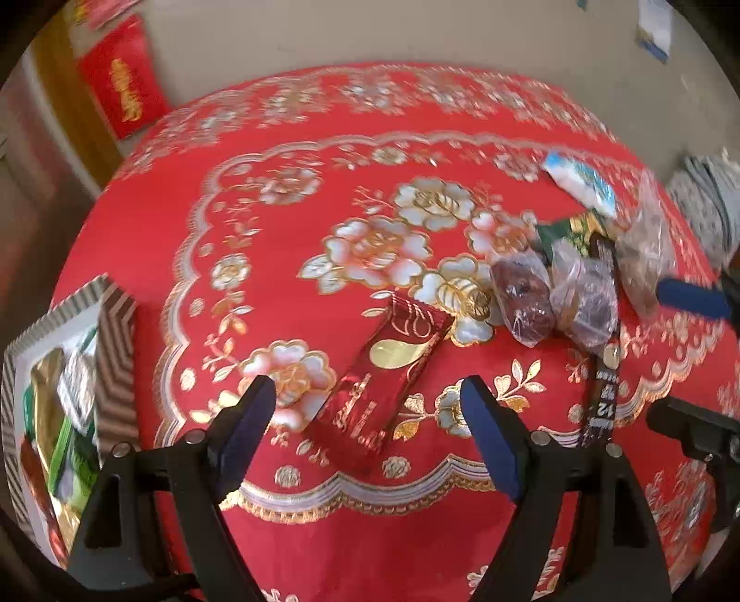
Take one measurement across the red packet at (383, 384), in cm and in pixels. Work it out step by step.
Actual size: about 2.8 cm
Edge pixels: (351, 366), (405, 397)
Size in the image = sqrt((405 - 351)^2 + (397 - 366)^2) = 62 px
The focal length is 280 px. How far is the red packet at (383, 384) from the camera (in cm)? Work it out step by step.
Distance = focal length * actual size / size in the image = 280 * 2.8 / 62 = 12.6 cm
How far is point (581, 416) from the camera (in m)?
0.116
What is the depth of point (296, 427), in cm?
12.1
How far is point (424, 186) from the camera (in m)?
0.194
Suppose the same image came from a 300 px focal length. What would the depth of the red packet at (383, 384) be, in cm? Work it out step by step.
Distance = focal length * actual size / size in the image = 300 * 2.8 / 62 = 13.5 cm
